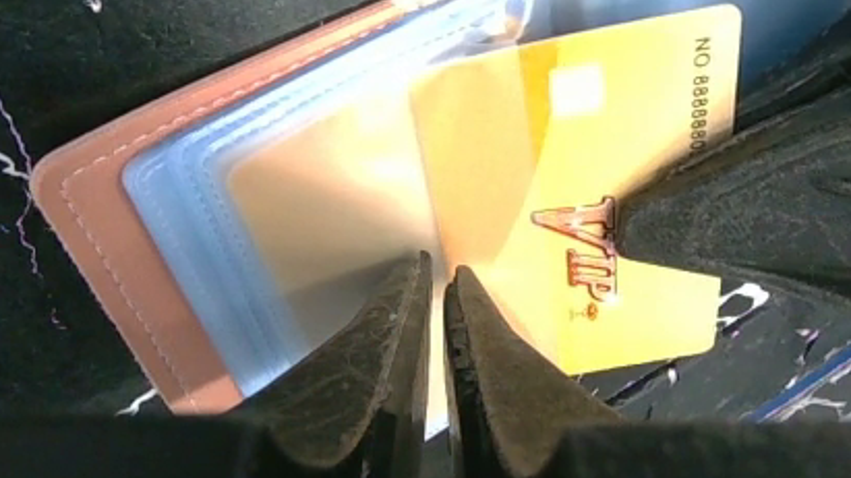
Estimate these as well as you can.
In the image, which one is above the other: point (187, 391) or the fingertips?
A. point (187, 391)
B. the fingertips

B. the fingertips

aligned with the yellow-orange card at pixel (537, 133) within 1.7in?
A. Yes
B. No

A. Yes

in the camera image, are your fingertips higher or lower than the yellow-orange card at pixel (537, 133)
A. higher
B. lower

B. lower

